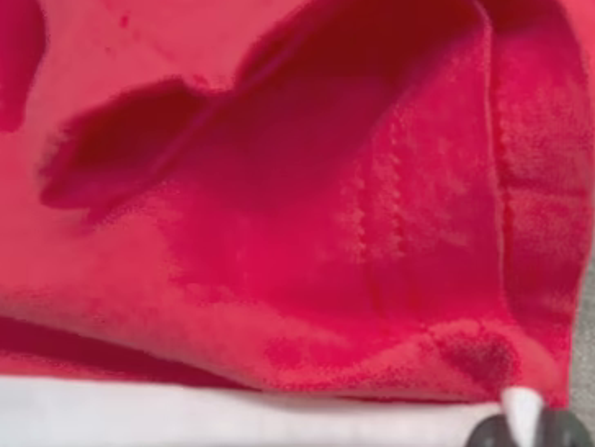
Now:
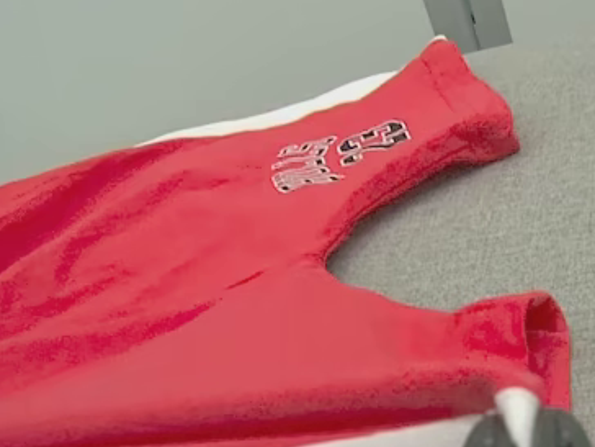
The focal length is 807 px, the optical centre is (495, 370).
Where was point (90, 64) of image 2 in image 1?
out of view
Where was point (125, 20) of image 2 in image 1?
out of view
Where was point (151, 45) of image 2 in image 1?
out of view
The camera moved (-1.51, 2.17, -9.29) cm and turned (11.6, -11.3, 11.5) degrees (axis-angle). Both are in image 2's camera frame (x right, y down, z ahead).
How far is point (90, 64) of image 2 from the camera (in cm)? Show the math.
In image 1: out of view, so can't triangulate
Depth by eye ≈ 85.1 cm
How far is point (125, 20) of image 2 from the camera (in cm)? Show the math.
In image 1: out of view, so can't triangulate
Depth by eye ≈ 81.1 cm
